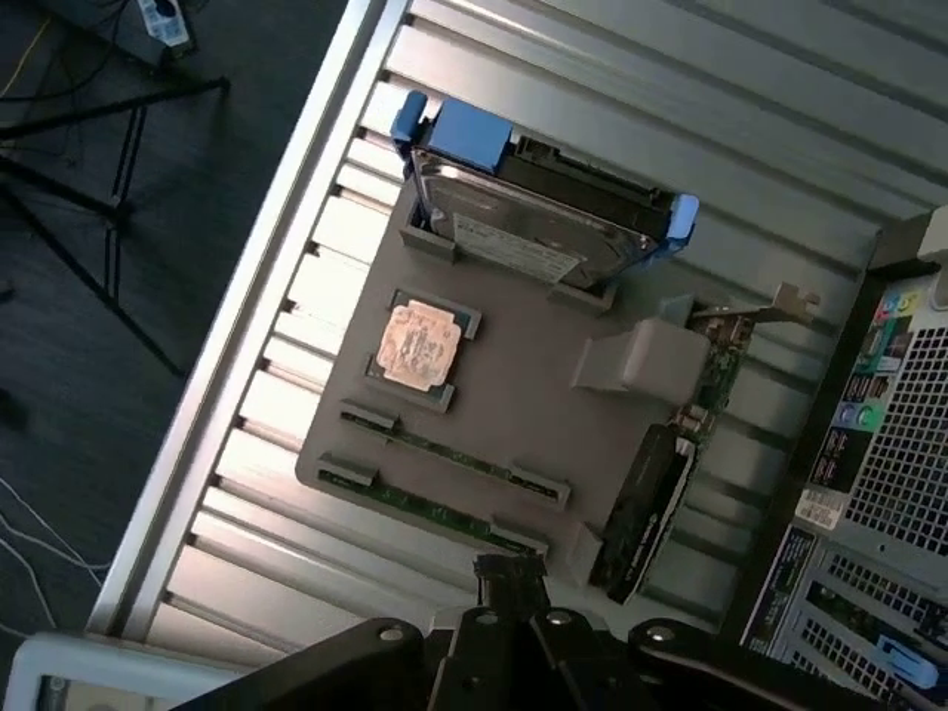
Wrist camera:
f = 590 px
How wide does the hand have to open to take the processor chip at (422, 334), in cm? 4.4
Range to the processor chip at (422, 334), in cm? 34.7
